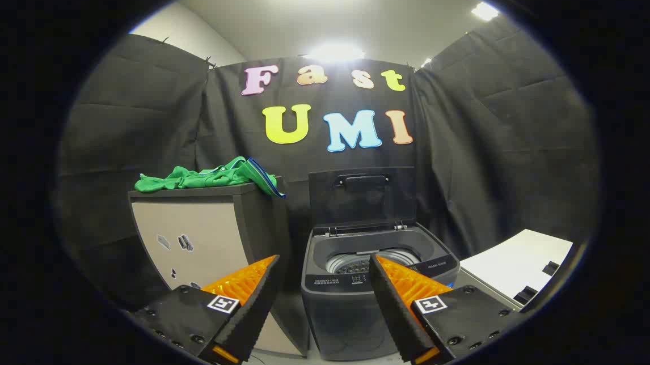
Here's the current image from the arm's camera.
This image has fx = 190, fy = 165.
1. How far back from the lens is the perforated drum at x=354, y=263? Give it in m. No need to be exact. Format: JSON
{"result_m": 0.54}
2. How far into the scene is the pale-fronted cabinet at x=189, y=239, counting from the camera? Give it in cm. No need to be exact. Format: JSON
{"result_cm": 31}
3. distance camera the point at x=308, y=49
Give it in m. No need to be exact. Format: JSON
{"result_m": 1.65}
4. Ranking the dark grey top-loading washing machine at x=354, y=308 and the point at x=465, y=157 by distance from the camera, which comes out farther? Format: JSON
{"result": "point at x=465, y=157"}
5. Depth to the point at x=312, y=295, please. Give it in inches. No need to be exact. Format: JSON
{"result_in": 12}
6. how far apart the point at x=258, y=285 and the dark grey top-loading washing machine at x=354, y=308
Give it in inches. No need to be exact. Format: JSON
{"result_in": 12}
